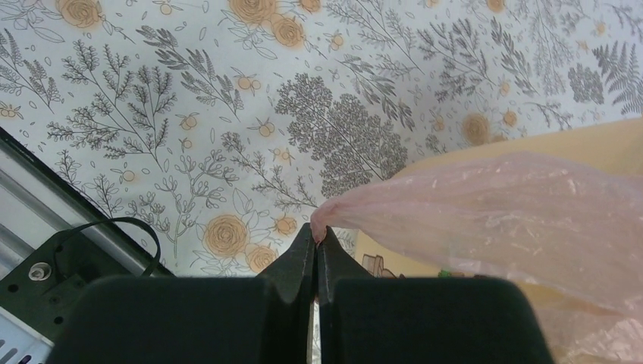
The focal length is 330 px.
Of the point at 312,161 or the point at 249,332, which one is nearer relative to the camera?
the point at 249,332

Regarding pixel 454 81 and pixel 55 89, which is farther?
pixel 454 81

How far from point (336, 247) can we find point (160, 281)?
79mm

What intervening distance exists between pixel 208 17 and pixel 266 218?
19.0 centimetres

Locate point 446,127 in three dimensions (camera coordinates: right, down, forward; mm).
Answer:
(140, -67, 369)

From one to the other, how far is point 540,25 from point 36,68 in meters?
0.54

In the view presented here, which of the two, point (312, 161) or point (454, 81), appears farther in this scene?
point (454, 81)

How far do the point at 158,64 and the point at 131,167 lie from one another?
0.09 metres

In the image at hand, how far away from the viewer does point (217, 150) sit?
0.29 m

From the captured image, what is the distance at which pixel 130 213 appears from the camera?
0.901 ft

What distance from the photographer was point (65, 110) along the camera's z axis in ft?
0.85

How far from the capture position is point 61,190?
260mm

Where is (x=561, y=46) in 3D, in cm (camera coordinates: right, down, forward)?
(31.3, -18.2, 42.3)

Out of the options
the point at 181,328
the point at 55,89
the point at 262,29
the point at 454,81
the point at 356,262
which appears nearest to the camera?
the point at 181,328

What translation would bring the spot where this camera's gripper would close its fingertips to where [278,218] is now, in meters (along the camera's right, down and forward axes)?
(-0.040, 0.013, 0.163)

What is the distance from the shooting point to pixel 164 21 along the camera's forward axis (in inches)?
11.04

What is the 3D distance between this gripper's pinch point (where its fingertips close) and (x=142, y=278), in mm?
116

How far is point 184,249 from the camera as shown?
0.29m

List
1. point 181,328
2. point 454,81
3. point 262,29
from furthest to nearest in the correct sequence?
point 454,81
point 262,29
point 181,328

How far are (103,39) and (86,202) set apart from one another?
136mm

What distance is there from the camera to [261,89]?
30.6 cm

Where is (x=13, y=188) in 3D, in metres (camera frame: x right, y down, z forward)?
(-0.240, 0.002, 0.250)

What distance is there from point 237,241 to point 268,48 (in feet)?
0.60

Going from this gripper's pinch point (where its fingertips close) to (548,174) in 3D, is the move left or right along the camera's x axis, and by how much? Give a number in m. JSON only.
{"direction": "right", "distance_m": 0.111}

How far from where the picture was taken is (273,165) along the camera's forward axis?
1.019 feet

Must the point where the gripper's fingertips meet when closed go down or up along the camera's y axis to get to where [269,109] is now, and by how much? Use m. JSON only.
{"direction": "up", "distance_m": 0.091}

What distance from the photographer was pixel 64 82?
259 mm
